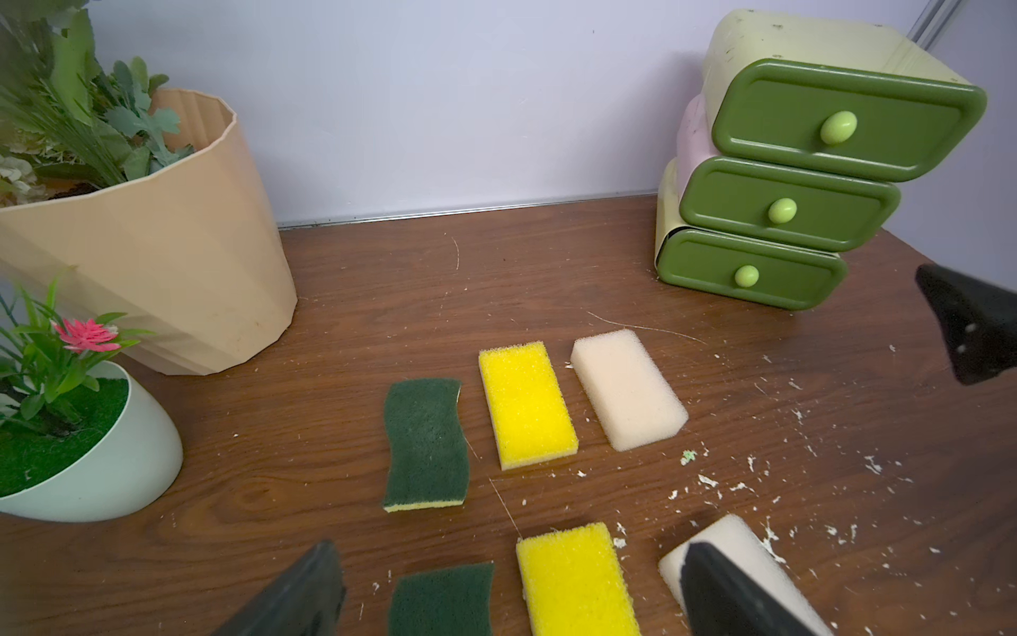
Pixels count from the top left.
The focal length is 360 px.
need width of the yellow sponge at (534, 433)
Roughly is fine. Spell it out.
seven centimetres
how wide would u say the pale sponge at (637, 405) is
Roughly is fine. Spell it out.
seven centimetres
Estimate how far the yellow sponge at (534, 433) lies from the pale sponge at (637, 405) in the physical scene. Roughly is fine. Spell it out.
ten centimetres
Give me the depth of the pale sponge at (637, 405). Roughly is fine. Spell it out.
thirty-three centimetres
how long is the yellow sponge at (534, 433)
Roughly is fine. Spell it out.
eleven centimetres
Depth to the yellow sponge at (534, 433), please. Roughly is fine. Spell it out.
thirty-two centimetres
